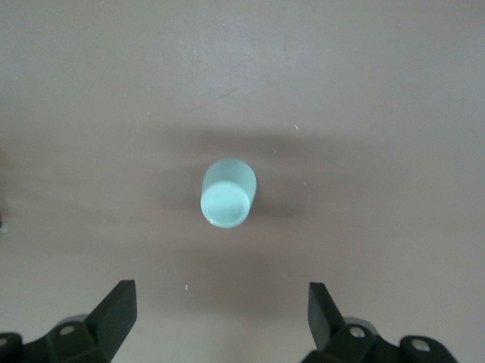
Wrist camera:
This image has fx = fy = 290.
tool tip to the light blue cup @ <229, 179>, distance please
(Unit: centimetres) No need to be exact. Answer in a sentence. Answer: The separation between the fingertips and the light blue cup @ <229, 179> measures 18 centimetres.
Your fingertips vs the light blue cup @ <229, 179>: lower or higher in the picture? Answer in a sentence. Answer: The fingertips are lower in the picture.
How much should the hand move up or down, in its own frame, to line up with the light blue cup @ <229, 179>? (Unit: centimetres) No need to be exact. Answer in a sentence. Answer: The gripper's vertical error to the light blue cup @ <229, 179>, expressed in its own frame, is 4 centimetres up.
